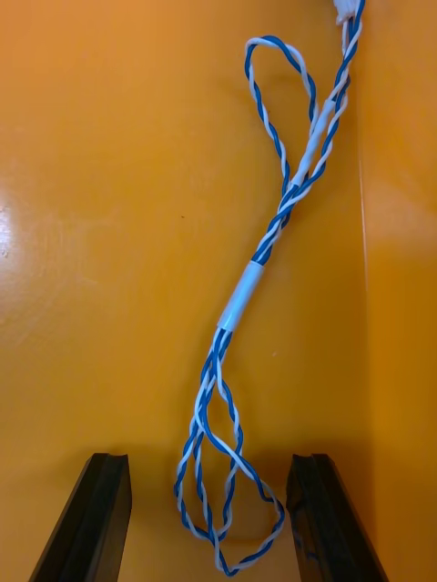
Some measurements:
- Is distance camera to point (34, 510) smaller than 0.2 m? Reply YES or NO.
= YES
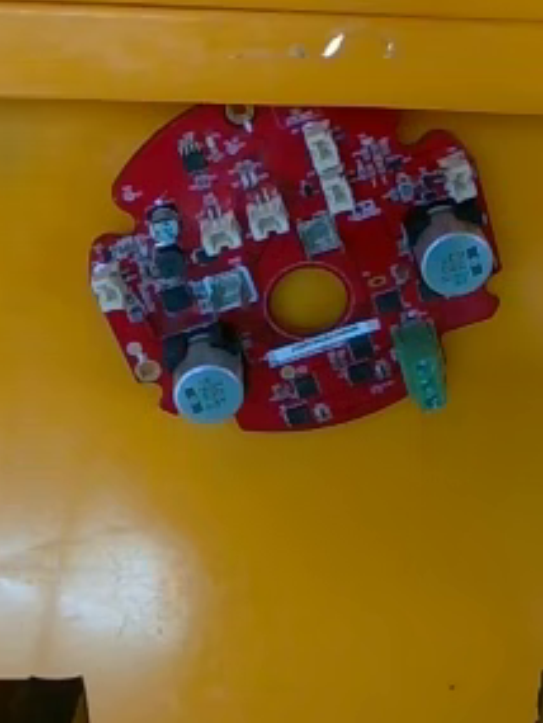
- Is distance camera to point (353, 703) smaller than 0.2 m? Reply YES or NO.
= NO
